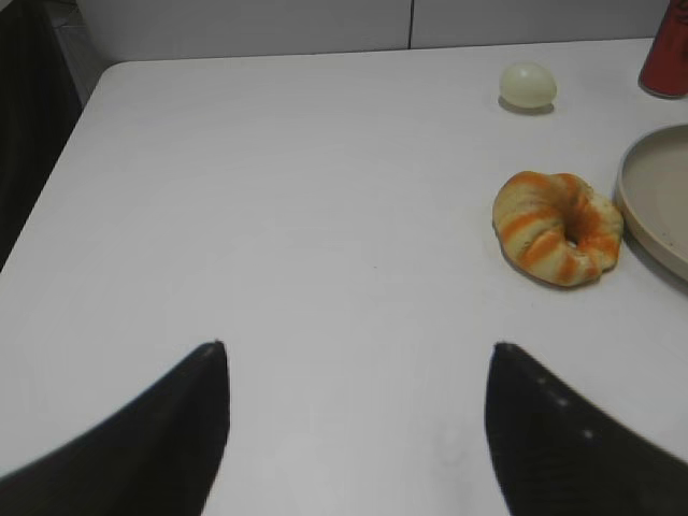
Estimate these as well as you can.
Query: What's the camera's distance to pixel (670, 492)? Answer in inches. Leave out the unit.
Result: 2.6
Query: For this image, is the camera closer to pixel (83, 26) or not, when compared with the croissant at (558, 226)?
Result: No
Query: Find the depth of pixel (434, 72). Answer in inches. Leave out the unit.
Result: 26.1
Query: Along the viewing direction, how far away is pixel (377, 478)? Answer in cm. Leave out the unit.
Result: 33.2
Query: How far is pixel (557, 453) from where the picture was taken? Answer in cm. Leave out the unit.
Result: 8.4
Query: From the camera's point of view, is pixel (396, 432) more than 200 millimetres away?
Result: Yes
